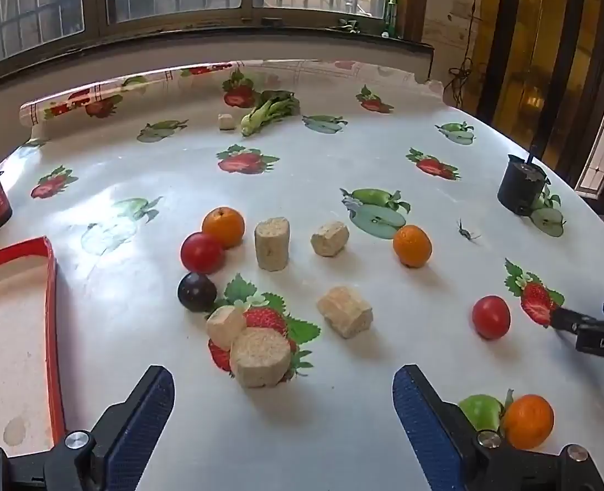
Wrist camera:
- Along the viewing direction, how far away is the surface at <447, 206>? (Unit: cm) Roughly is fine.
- 36 centimetres from the camera.
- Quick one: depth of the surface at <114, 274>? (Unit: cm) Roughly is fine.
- Depth: 28 centimetres.
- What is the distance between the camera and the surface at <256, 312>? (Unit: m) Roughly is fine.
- 0.24 metres or so.
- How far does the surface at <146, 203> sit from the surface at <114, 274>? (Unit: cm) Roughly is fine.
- Straight line: 12 centimetres.
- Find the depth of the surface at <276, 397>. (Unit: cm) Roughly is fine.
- It's about 19 centimetres away.
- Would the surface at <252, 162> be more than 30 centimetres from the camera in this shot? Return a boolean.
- True
